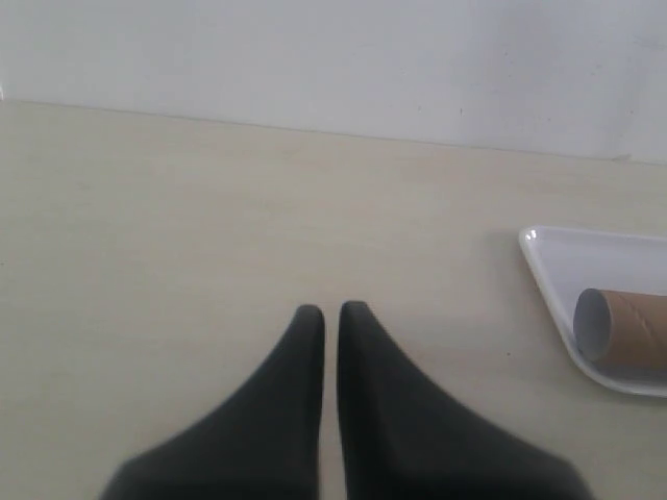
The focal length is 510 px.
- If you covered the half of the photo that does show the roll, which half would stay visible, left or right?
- Left.
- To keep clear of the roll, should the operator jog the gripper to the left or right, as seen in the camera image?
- Left.
